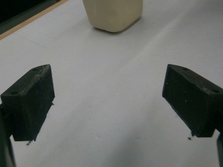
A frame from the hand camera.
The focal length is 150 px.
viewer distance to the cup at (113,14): 229 millimetres
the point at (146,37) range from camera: 236 millimetres
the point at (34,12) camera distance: 1537 millimetres
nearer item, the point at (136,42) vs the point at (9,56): The point at (136,42)
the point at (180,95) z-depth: 94 millimetres
